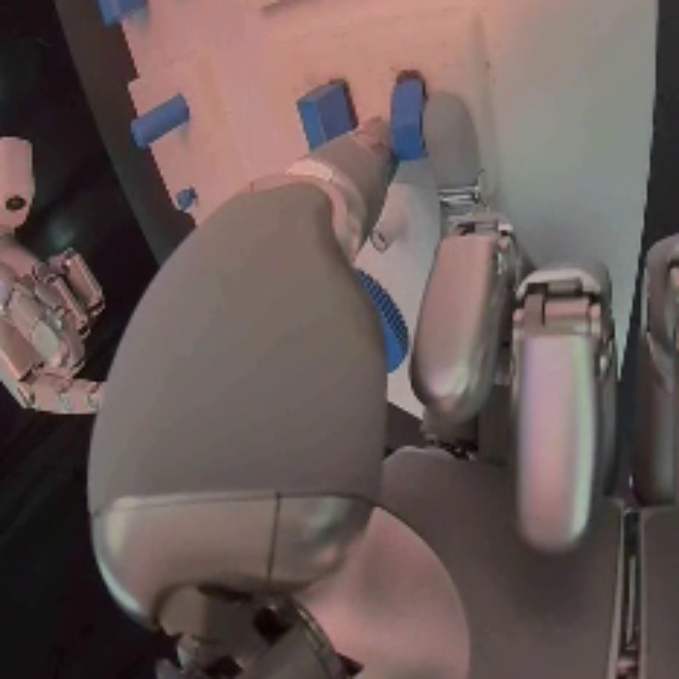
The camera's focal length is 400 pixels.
- For this photo, is the spot at column 581, row 120 or the spot at column 214, row 185 closer to the camera?
- the spot at column 581, row 120
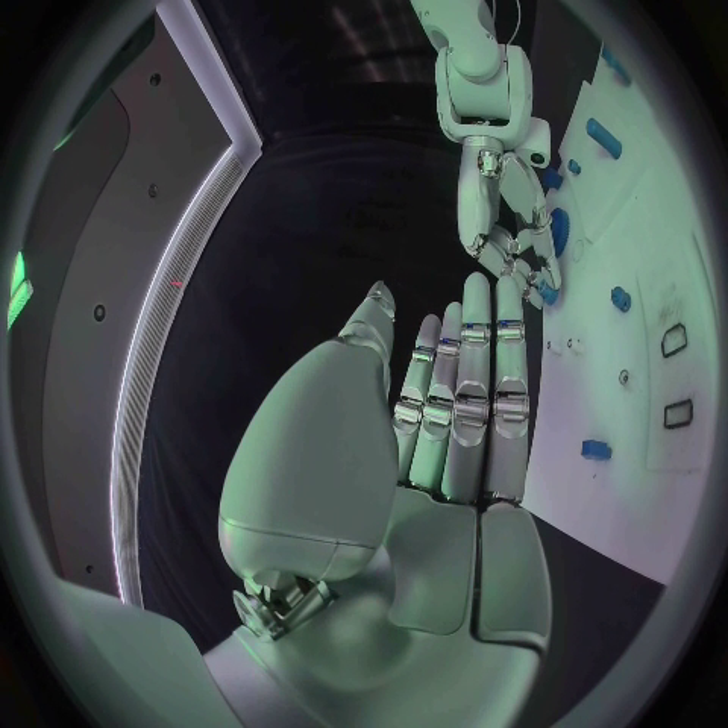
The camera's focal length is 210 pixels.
- For this photo, is the spot at column 254, row 325 or the spot at column 196, row 299 closer to the camera?
- the spot at column 254, row 325
